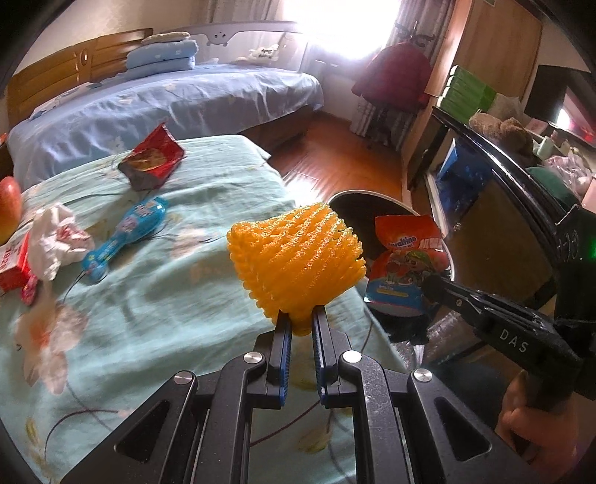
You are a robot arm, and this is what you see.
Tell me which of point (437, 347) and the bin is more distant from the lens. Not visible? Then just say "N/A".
Point (437, 347).
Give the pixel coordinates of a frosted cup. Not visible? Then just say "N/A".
N/A
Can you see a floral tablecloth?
Yes.
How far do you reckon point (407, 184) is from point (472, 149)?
58.8 cm.
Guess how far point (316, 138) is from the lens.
167.0 cm.
